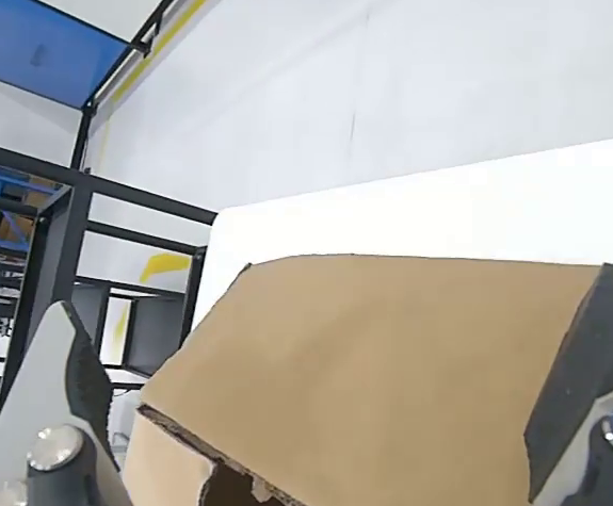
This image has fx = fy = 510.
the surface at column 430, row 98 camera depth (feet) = 4
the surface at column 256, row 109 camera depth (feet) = 7
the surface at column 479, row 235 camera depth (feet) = 1
